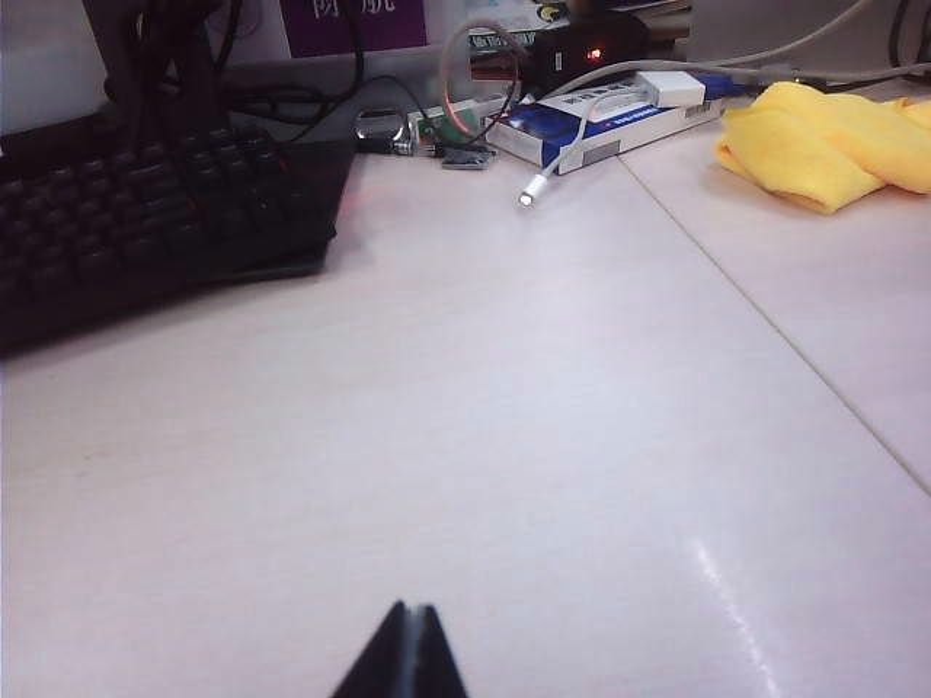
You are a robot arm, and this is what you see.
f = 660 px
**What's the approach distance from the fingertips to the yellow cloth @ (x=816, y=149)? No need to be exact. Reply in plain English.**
Roughly 38 centimetres.

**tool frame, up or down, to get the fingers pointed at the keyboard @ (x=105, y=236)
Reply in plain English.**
The gripper should go down.

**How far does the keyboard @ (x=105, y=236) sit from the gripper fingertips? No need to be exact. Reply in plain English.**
Around 36 centimetres to the keyboard @ (x=105, y=236).

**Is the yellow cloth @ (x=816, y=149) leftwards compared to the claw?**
No

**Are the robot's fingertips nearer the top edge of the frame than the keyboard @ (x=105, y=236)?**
No.

